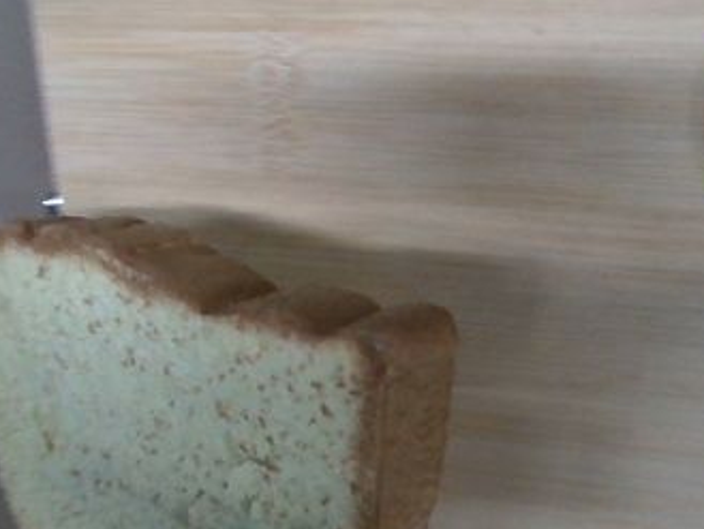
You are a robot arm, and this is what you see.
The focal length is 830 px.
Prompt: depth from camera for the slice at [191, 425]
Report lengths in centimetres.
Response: 16.7 centimetres

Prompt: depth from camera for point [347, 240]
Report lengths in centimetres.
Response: 22.3 centimetres

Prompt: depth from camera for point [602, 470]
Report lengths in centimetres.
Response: 22.1 centimetres

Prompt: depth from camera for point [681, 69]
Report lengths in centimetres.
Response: 18.6 centimetres

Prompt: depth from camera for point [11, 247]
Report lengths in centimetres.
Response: 19.9 centimetres

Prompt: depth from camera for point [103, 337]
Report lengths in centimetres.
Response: 18.1 centimetres

